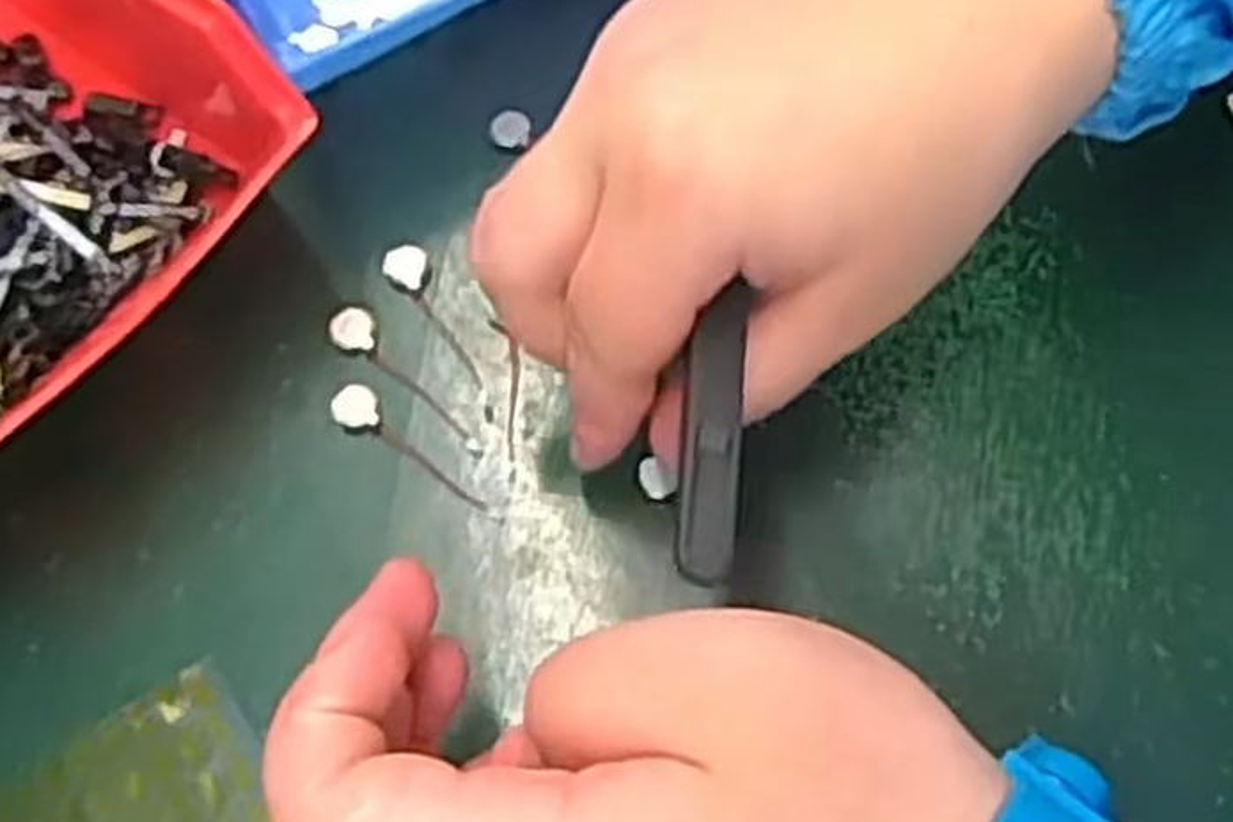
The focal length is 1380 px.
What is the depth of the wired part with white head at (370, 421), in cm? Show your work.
Opposite edges: (344, 383), (472, 509)
True size: about 3.9 cm
Size in pixels = sqrt((472 - 344)^2 + (509 - 383)^2) = 180 px
Depth = focal length * true size / size in pixels = 1380 * 3.9 / 180 = 29.9 cm
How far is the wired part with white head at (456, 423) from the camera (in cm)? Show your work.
Opposite edges: (326, 320), (487, 440)
True size: about 4.5 cm
Size in pixels = sqrt((487 - 326)^2 + (440 - 320)^2) = 201 px
Depth = focal length * true size / size in pixels = 1380 * 4.5 / 201 = 30.9 cm
